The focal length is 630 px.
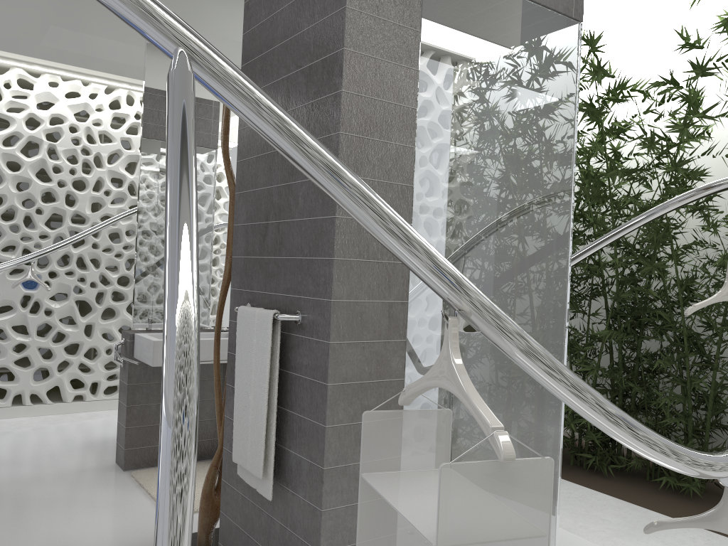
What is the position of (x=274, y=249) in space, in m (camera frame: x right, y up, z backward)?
(-0.33, 0.09, -2.34)

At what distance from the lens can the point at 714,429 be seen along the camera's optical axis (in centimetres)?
484

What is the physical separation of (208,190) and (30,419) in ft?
9.75

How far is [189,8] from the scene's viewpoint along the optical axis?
6025 millimetres

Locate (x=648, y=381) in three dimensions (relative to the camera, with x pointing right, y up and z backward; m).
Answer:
(2.40, -0.92, -5.33)

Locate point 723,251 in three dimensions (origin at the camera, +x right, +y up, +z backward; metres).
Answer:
(2.84, 0.17, -4.99)

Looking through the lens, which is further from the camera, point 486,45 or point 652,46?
point 652,46

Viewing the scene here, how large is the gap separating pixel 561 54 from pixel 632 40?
145 inches

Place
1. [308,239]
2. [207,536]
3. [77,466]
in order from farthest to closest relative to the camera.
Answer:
1. [77,466]
2. [207,536]
3. [308,239]

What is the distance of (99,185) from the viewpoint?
6.23 m

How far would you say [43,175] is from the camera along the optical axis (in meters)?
6.72

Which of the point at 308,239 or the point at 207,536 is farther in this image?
the point at 207,536

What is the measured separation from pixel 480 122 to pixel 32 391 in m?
5.08

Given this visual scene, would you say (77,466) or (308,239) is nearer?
(308,239)

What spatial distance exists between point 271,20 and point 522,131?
106 cm

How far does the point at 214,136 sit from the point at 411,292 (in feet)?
8.53

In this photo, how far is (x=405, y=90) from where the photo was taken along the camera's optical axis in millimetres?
2142

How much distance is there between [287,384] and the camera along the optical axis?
2.21 metres

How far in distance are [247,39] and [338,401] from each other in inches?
60.9

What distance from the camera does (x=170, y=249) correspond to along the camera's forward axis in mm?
740

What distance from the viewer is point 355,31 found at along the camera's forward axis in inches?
79.5

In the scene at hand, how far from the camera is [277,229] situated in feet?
7.61

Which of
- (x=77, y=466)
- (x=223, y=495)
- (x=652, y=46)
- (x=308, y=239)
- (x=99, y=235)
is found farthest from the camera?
(x=99, y=235)
